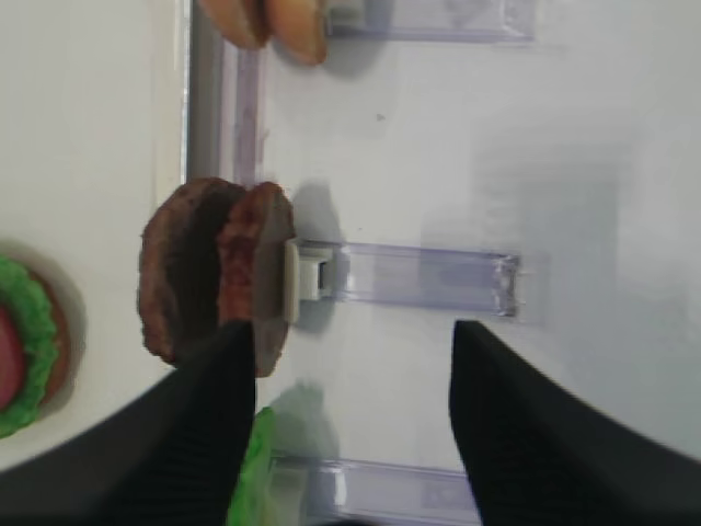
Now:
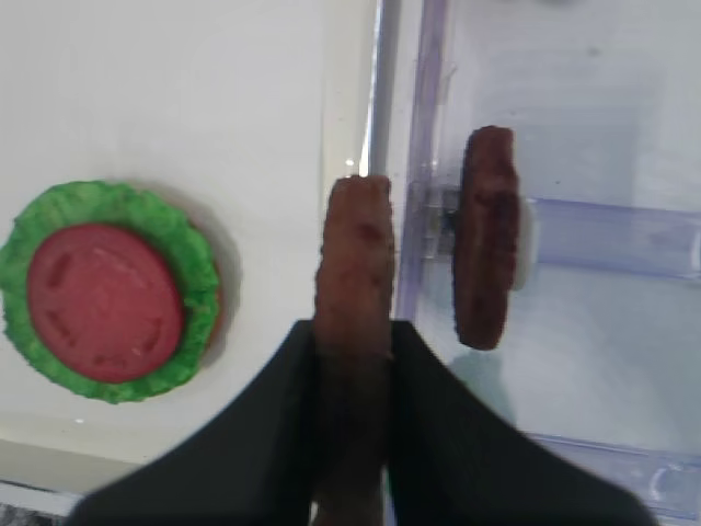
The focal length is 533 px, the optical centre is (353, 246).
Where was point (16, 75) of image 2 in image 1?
out of view
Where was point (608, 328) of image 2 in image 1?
[416, 360]
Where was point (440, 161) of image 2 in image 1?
hidden
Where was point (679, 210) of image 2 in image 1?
[466, 252]
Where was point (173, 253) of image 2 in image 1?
[15, 303]
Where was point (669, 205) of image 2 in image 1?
[457, 247]
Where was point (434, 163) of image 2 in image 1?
hidden
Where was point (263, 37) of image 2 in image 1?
[101, 110]
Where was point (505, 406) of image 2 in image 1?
[331, 438]
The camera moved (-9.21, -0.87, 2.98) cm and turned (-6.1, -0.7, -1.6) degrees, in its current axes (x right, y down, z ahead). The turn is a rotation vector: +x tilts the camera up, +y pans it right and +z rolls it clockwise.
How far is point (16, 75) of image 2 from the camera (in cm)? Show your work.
Match in image 1: out of view, so can't triangulate
Depth by eye ≈ 28.6 cm
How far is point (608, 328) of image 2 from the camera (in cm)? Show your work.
Match in image 1: (416, 360)
Lens distortion: small
Without the rotation = (416, 360) rotated by (6.1, 0.7, 1.6) degrees = (419, 304)
Disparity in x = 419 - 608 = -189 px
Pixels from centre = 419 - 353 = 66 px
Depth = (focal length × move right - pixels from centre × move ahead) / disparity = (533 × (-9.21) - 66 × 2.98) / (-189) = (-4908.93 - 196.68) / (-189) = -5105.61 / (-189) = 27.0 cm
